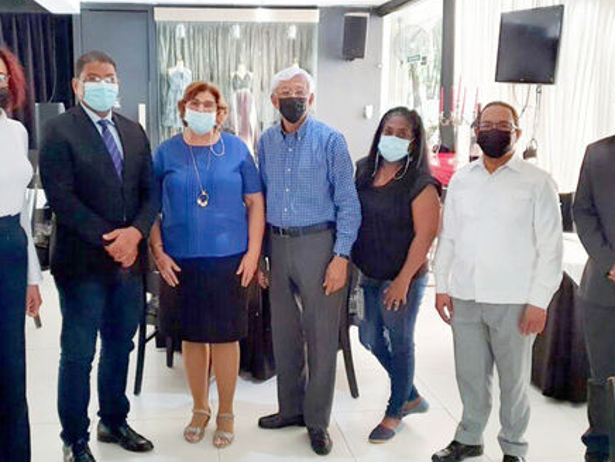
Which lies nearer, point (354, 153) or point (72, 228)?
point (72, 228)

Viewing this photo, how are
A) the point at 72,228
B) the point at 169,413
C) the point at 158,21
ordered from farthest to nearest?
the point at 158,21 > the point at 169,413 > the point at 72,228

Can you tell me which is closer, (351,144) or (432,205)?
(432,205)

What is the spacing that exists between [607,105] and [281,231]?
2936mm

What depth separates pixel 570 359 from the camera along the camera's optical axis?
3509mm

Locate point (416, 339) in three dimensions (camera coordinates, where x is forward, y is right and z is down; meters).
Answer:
(4.59, 0.68, 0.68)

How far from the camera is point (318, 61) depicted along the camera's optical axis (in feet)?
30.2

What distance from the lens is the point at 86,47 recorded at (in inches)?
350

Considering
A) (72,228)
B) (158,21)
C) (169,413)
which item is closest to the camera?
(72,228)

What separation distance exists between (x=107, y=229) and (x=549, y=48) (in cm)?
325

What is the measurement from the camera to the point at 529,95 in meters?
5.51

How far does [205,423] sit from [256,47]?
6.69 metres

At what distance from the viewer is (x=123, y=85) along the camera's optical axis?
29.3ft

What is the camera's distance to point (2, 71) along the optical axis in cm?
245

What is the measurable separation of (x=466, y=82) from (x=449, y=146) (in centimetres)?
65

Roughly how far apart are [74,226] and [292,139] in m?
0.90

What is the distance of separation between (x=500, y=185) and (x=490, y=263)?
0.28m

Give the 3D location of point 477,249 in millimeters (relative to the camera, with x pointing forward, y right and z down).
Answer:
(2667, 613, 66)

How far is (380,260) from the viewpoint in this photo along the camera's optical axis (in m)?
2.98

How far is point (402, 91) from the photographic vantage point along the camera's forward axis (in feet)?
30.3

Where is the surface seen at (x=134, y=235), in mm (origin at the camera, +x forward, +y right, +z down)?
(2650, -631, 15)

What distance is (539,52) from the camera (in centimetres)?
474
